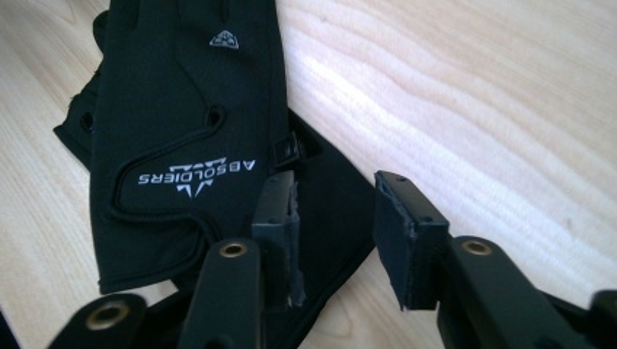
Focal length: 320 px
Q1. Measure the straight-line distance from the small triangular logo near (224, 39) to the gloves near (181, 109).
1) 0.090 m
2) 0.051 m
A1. 2

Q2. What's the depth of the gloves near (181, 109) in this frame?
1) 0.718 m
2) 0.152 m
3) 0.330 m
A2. 2

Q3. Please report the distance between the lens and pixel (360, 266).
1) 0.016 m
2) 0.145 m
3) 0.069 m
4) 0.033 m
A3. 2

